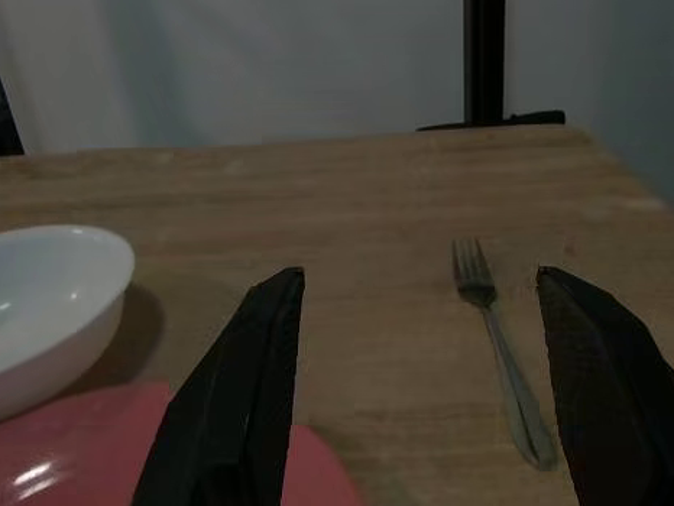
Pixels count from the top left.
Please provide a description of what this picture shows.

The picture shows a dimly lit wooden table with a white bowl, a glossy pink item and a metal fork on it, viewed between two dark gripper fingers.

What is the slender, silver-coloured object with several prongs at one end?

It is a fork.

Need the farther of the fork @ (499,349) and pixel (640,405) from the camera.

the fork @ (499,349)

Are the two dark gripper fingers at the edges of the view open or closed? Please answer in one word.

Open

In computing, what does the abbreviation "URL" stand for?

Uniform Resource Locator

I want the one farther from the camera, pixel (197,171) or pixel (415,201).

pixel (197,171)

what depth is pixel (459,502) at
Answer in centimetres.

23.4cm

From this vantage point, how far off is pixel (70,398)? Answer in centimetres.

27.4cm

